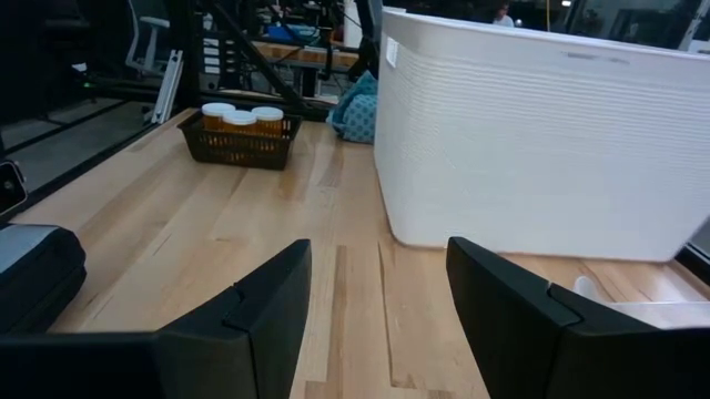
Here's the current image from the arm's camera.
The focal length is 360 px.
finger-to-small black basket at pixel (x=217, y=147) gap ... 43.0 centimeters
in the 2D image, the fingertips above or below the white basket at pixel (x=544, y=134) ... below
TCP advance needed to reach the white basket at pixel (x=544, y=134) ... 22.2 centimeters
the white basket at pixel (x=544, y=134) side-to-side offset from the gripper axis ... 15.9 centimeters to the right
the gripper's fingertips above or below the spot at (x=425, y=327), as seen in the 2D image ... above
